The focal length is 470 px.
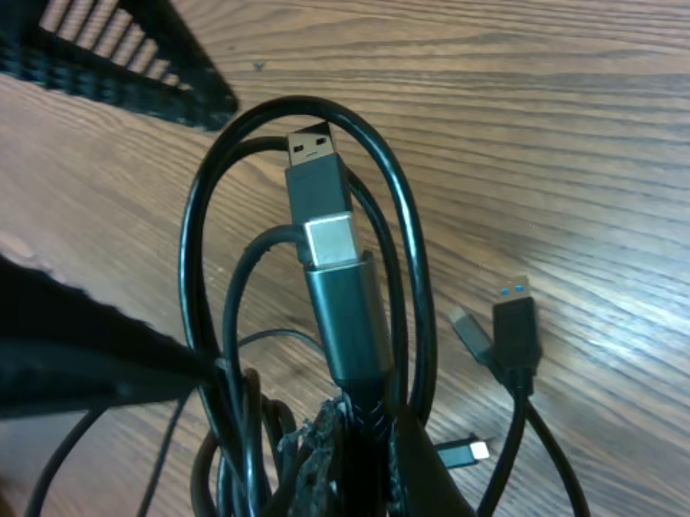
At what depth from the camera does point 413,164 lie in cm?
27.7

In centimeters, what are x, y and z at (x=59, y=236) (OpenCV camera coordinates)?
(-27.2, -2.1, 46.8)

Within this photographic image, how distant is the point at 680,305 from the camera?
0.191m

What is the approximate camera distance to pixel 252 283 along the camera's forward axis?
0.325 metres

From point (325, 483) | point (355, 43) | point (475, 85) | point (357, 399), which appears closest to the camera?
point (325, 483)

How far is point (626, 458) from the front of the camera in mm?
191

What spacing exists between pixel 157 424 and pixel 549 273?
0.942 feet

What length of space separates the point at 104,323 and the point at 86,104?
1.650 ft

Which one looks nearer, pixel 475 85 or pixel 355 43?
pixel 475 85

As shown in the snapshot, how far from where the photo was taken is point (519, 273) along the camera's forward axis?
0.759 feet

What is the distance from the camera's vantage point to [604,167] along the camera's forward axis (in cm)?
21.9

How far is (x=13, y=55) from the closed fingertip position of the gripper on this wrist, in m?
0.148

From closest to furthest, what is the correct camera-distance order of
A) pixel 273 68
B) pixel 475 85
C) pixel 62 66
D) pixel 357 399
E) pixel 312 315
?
pixel 357 399 → pixel 62 66 → pixel 475 85 → pixel 312 315 → pixel 273 68

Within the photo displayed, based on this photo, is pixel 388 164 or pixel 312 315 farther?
pixel 312 315

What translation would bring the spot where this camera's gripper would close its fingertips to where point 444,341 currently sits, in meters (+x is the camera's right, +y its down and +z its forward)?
(0.046, 0.010, 0.150)

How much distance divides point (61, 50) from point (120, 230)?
0.294m

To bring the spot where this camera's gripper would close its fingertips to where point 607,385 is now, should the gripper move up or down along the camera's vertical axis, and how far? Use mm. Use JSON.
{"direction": "down", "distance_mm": 23}

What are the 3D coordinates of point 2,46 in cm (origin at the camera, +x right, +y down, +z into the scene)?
(-9.8, -6.1, 14.1)

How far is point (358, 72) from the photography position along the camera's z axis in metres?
0.315

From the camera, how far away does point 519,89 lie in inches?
9.90

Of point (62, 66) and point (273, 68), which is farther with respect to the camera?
point (273, 68)

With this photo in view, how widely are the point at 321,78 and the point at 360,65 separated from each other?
0.104ft

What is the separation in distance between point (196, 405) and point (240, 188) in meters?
0.156

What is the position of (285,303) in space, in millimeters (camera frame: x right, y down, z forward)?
(-38, 29, 306)

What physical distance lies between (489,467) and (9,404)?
200 millimetres

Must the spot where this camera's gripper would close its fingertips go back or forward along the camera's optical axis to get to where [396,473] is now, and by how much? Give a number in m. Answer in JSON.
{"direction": "back", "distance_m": 0.029}

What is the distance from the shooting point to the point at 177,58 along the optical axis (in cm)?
14.5
